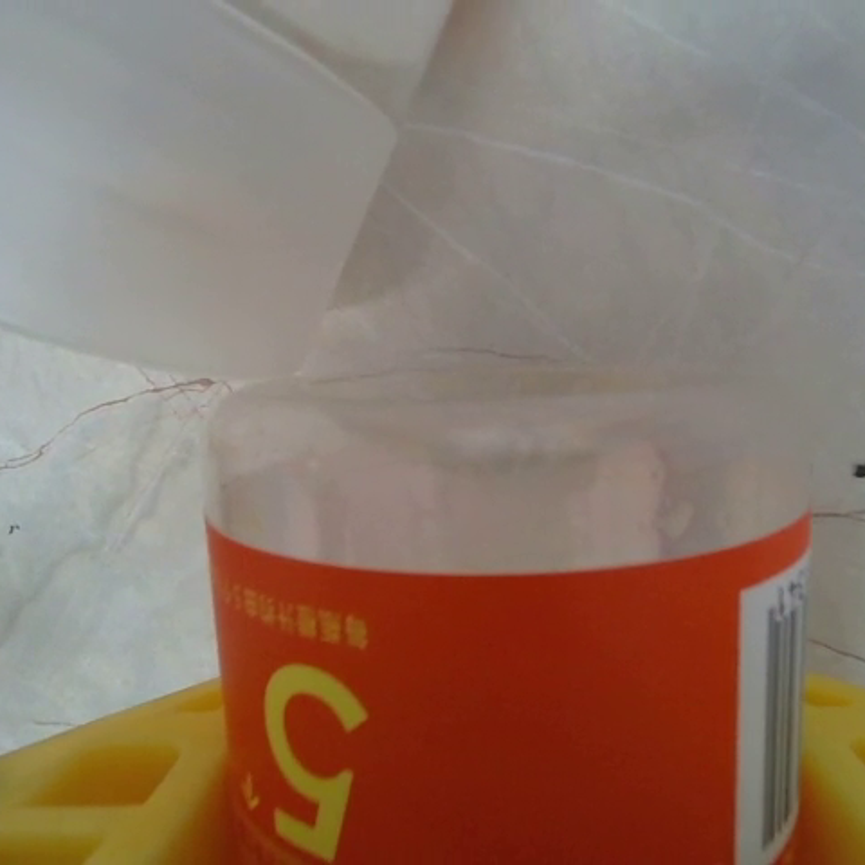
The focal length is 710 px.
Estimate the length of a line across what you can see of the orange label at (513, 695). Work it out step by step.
True size ≈ 5.2 cm
Edge pixels: (226, 700), (799, 691)
Size in pixels = √((799 − 226)² + (700 − 691)²) = 573 px
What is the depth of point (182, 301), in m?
0.07
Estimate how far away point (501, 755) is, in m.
0.05
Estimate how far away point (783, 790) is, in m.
0.06
